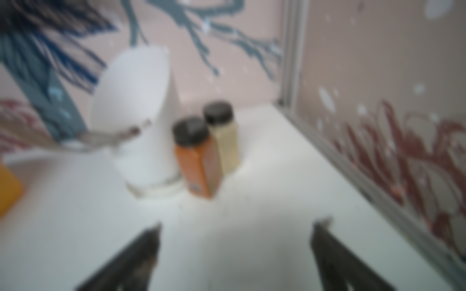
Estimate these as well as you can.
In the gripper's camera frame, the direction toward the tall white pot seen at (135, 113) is up.
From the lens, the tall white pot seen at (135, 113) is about 267 millimetres away.
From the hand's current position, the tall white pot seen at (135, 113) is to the left.
